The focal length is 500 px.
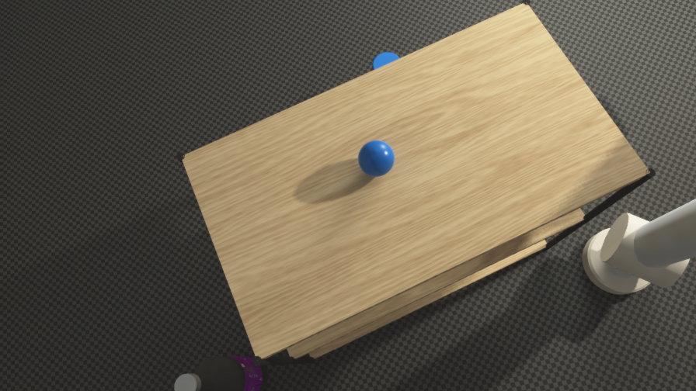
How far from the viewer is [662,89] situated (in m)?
1.048

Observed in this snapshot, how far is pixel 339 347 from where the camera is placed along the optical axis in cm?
93.9

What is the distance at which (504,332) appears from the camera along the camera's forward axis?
0.923m

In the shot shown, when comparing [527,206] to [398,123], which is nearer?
[527,206]

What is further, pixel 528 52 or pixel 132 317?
pixel 132 317

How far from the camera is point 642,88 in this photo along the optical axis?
1.053 meters

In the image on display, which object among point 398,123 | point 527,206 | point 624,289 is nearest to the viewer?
point 527,206

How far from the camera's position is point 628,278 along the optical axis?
0.901 m

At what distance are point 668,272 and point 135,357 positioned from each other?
96.1cm

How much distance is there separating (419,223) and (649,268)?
46.9 centimetres

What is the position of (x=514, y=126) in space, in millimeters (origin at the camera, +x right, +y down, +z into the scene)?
(204, -85, 607)

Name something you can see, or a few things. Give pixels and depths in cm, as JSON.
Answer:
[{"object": "ball", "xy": [376, 158], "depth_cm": 56.4}]

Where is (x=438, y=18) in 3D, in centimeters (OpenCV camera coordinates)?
(21.0, -41.2, 115.0)

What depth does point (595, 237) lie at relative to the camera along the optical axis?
93.1 centimetres

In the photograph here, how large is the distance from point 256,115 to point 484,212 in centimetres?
67.4

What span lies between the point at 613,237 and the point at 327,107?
1.833 feet

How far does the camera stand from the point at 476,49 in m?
0.645

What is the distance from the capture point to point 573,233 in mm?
969
